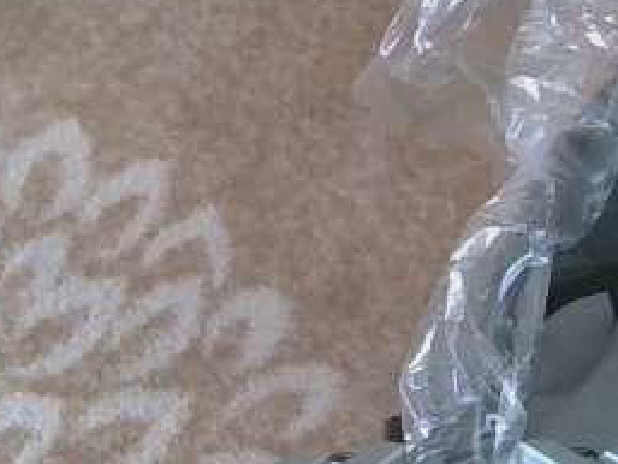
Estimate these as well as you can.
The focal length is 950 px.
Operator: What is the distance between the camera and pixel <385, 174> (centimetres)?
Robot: Its depth is about 51.1 cm.
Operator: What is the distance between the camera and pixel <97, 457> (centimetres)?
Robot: Its depth is about 43.7 cm.
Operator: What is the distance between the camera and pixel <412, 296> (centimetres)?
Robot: Its depth is about 48.4 cm.
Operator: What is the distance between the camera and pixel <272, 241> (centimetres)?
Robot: Its depth is about 48.9 cm.
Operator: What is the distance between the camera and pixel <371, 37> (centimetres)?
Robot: Its depth is about 54.8 cm.
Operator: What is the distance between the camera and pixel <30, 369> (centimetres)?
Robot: Its depth is about 45.0 cm.
